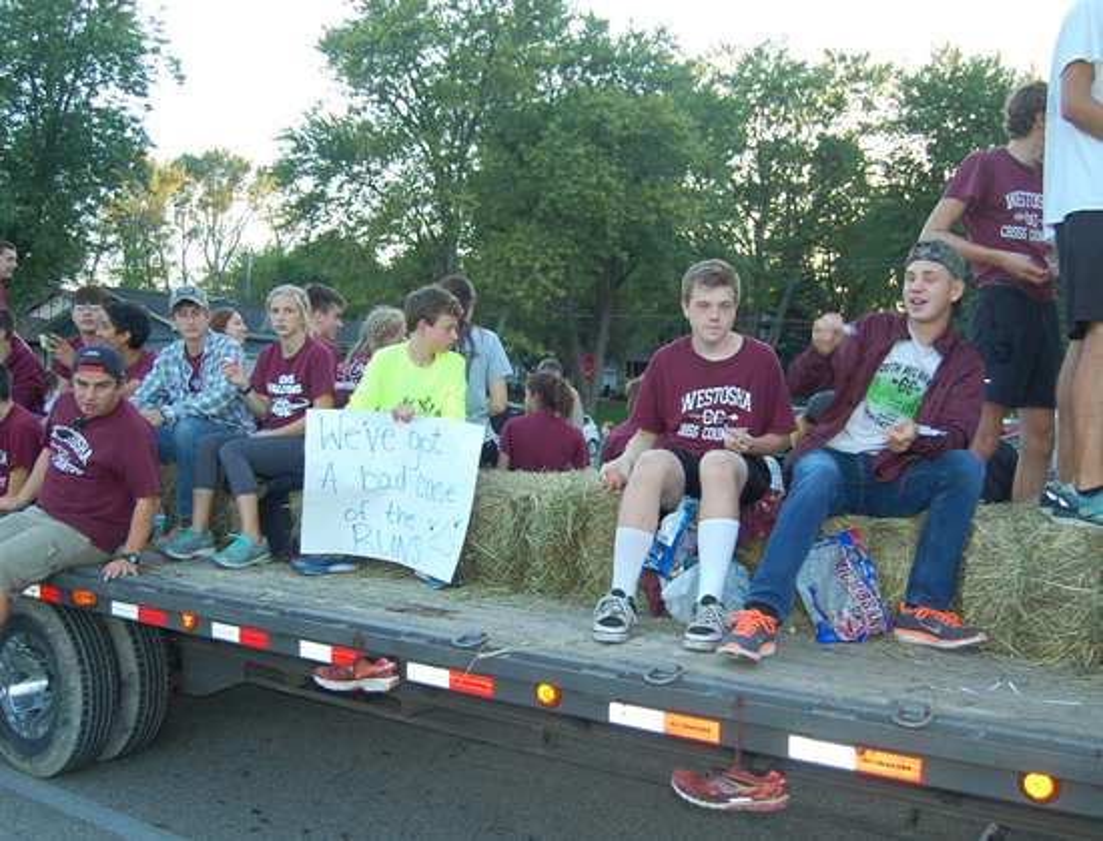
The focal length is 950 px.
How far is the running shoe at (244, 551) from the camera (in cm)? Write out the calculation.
Edge pixels: (211, 558), (268, 545)
Real size across the view ≈ 29.7 cm
Apparent size = √((268 - 211)² + (558 - 545)²) = 58 px
Distance = focal length × real size / apparent size = 950 × 29.7 / 58 = 486.5 cm
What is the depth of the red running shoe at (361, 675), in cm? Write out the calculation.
Edge pixels: (313, 674), (399, 676)
Real size across the view ≈ 29.6 cm
Apparent size = √((399 - 313)² + (676 - 674)²) = 86 px
Distance = focal length × real size / apparent size = 950 × 29.6 / 86 = 327.0 cm
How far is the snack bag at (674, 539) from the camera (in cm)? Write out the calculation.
Edge pixels: (694, 499), (662, 581)
Real size across the view ≈ 34.2 cm
Apparent size = √((694 - 662)² + (581 - 499)²) = 88 px
Distance = focal length × real size / apparent size = 950 × 34.2 / 88 = 369.2 cm
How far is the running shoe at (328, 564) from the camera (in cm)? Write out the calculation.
Edge pixels: (290, 565), (358, 566)
Real size across the view ≈ 33.2 cm
Apparent size = √((358 - 290)² + (566 - 565)²) = 68 px
Distance = focal length × real size / apparent size = 950 × 33.2 / 68 = 463.8 cm
